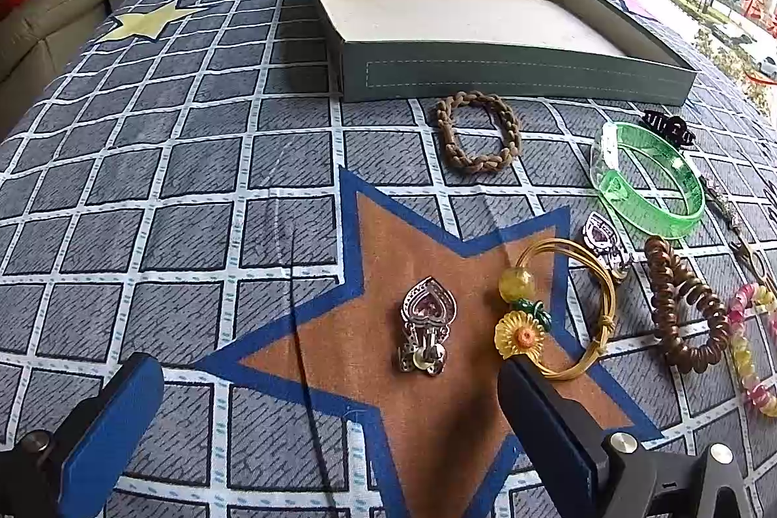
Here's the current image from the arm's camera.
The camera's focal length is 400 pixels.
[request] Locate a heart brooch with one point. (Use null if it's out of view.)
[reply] (424, 328)
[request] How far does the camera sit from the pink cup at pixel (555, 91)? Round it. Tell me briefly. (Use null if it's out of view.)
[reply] null
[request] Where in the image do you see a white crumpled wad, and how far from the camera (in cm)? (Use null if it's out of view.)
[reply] null
